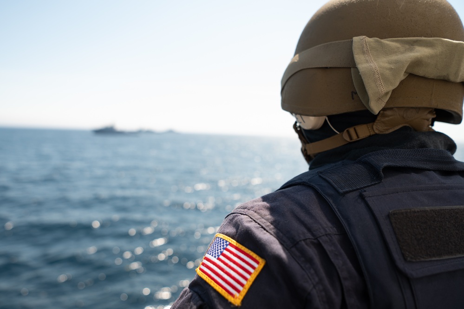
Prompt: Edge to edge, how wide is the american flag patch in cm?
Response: 7.4

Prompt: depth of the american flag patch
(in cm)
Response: 49.8

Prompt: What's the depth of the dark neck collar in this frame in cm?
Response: 62.6

